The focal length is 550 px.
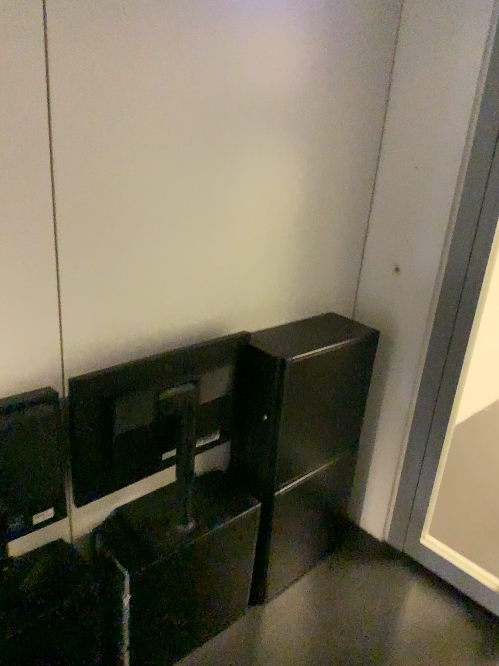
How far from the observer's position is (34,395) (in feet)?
4.23

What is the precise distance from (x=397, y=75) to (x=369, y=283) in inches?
27.2

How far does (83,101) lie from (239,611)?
1.63m

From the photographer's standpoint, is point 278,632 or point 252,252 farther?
point 278,632

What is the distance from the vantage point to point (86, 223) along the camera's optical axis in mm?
1255

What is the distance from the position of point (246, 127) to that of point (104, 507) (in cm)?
114

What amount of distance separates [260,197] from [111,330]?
565 millimetres

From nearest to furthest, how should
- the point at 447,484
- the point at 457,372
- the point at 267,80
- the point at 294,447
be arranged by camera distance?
the point at 267,80
the point at 294,447
the point at 457,372
the point at 447,484

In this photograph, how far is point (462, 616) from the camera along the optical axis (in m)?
1.92

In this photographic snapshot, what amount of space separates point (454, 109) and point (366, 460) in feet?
4.27

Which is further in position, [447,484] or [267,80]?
[447,484]

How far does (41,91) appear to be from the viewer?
1098 millimetres

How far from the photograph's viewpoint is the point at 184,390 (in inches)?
57.9

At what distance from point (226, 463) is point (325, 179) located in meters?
0.95

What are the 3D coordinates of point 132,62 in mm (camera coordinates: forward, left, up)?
(1199, 251, 570)

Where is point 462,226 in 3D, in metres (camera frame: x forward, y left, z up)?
(1.72, -0.67, 0.31)

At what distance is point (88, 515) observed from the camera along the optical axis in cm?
157

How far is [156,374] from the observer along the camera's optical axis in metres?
1.45

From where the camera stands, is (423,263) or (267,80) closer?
(267,80)

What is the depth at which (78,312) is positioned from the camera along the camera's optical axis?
1.32m

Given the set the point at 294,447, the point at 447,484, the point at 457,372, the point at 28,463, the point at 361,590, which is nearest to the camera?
the point at 28,463

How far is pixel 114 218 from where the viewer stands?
1.30 meters

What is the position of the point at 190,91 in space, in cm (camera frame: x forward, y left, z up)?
(132, 14, 56)
